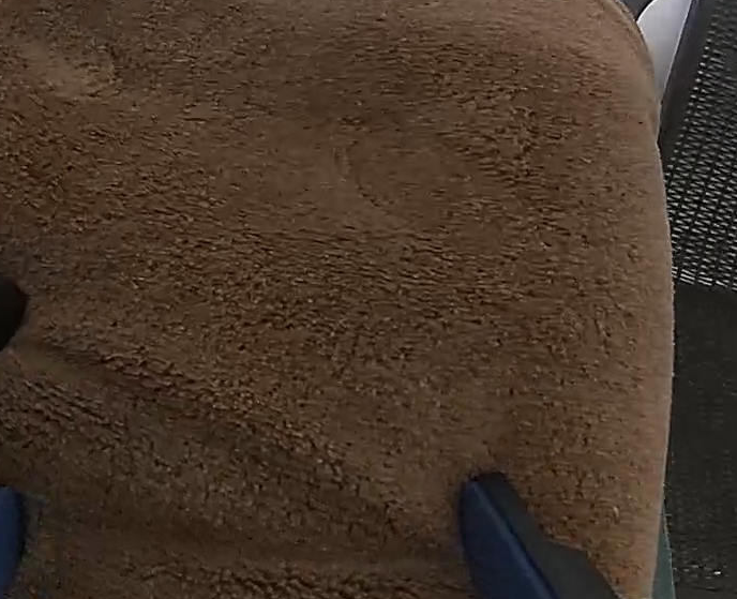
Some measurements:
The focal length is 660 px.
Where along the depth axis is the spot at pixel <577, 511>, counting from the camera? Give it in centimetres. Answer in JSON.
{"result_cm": 11.0}
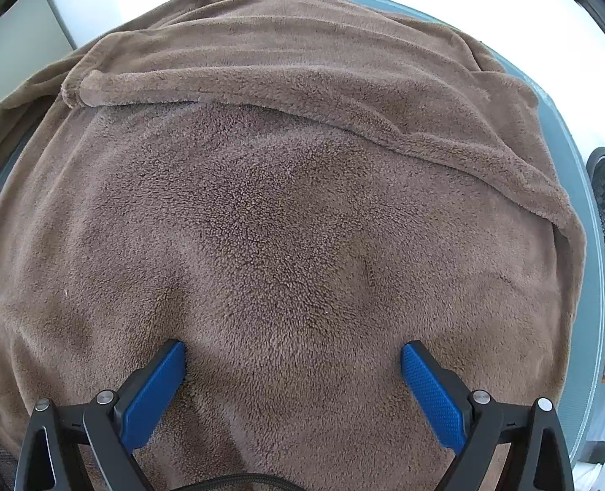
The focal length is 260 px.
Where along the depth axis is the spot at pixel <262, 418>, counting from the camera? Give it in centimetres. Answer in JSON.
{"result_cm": 9.4}
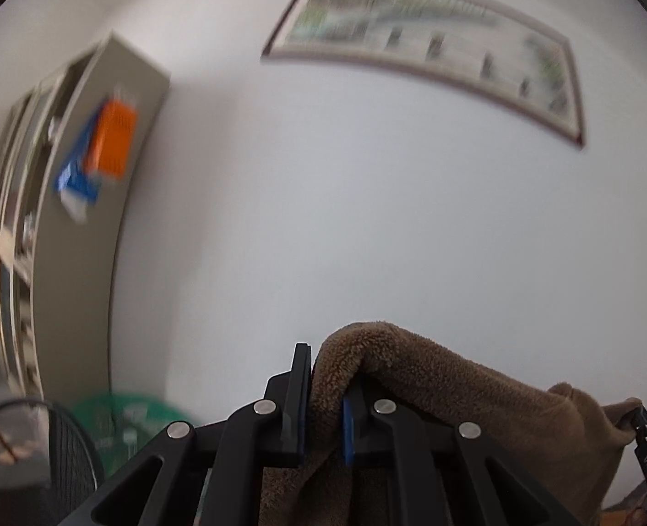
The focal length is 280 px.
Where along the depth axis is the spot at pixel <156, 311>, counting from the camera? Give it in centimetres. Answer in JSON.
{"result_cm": 84.9}
